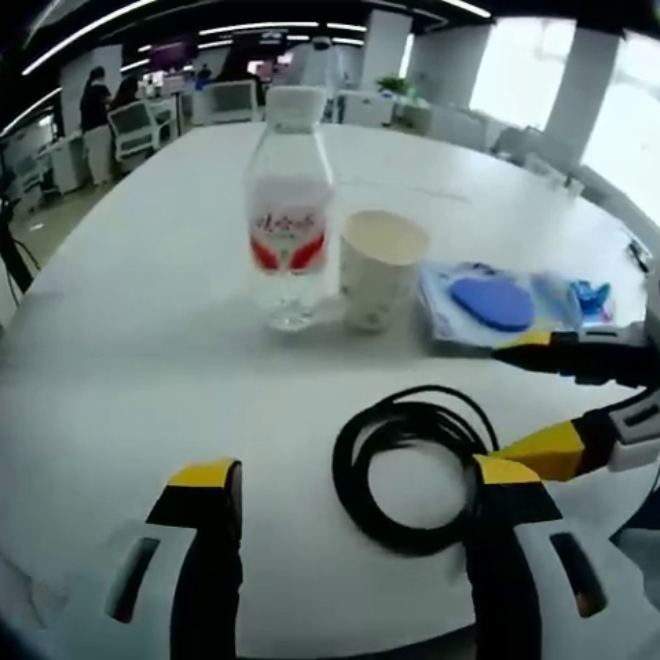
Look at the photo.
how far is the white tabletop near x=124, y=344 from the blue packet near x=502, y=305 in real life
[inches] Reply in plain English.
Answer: The estimated distance from the white tabletop near x=124, y=344 to the blue packet near x=502, y=305 is 14 inches.
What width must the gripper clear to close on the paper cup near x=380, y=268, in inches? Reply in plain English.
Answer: A gripper closing on the paper cup near x=380, y=268 needs an opening of about 2 inches.
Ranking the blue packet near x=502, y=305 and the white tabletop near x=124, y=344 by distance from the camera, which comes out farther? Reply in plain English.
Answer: Of the blue packet near x=502, y=305 and the white tabletop near x=124, y=344, the one sitting further away is the blue packet.
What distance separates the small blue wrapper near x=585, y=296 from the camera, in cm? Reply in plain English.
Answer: The estimated depth of the small blue wrapper near x=585, y=296 from the camera is 30 centimetres.
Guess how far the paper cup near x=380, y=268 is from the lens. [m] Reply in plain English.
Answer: The z-distance from the camera to the paper cup near x=380, y=268 is 0.18 metres.
